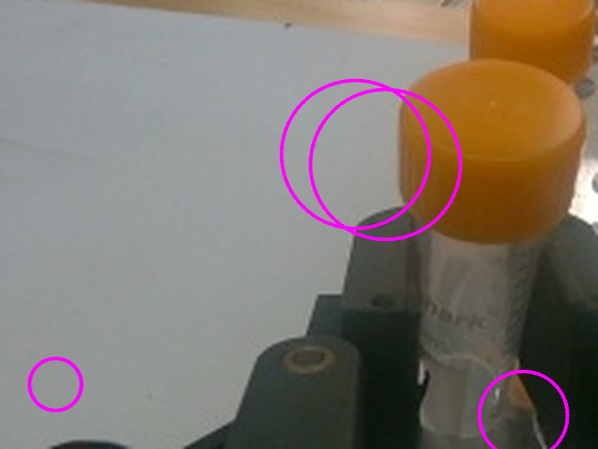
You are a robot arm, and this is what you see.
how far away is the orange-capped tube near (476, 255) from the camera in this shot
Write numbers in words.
seventy-one millimetres
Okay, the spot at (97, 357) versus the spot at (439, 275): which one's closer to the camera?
the spot at (439, 275)
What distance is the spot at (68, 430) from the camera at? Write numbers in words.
two hundred thirteen millimetres
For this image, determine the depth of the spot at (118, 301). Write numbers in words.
two hundred fifty-five millimetres
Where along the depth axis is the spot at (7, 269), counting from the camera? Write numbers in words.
two hundred eighty-one millimetres
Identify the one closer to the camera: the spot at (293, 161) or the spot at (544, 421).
the spot at (544, 421)
